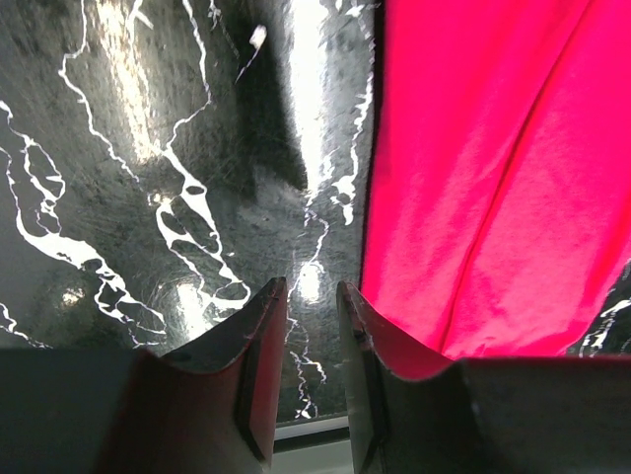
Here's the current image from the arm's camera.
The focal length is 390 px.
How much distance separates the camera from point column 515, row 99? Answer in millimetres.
156

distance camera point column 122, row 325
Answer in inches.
7.9

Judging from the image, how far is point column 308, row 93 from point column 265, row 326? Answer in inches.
3.7

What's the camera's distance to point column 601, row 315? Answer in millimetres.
285

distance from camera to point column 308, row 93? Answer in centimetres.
14.9

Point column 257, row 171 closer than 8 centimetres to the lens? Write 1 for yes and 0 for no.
0

